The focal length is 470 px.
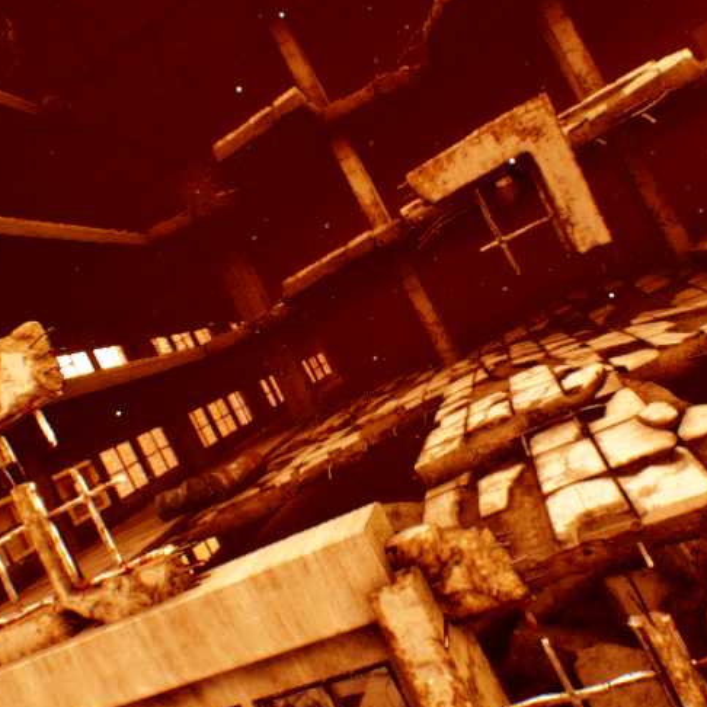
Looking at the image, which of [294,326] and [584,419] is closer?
[584,419]

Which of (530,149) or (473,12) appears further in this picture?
(473,12)

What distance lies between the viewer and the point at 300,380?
1452 centimetres

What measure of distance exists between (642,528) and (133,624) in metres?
4.23

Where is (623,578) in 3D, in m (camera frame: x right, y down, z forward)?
(3.02, 2.48, 5.24)

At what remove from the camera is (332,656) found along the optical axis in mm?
3969

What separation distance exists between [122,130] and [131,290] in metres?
4.30

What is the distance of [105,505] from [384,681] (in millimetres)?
29838

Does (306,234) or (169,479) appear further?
(306,234)

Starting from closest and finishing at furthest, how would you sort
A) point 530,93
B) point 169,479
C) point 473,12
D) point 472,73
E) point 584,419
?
point 584,419, point 473,12, point 472,73, point 530,93, point 169,479

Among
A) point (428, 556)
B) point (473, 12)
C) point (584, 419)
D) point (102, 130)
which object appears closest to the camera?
point (428, 556)

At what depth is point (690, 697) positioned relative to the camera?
3184 millimetres

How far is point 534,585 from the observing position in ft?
11.4

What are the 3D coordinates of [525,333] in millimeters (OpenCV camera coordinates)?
(3557, -430, 9403)

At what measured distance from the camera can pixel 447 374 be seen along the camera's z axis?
923 cm

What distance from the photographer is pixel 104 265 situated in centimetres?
1099

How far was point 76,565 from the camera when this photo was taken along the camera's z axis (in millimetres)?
4830

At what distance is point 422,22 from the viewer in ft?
41.5

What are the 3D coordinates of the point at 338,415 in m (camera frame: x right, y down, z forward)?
(-0.36, 1.54, 12.12)

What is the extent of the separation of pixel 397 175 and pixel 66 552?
13510 millimetres

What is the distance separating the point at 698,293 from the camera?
24.7ft

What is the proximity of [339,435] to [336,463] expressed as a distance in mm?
1003

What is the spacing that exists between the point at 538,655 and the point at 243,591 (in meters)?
3.23
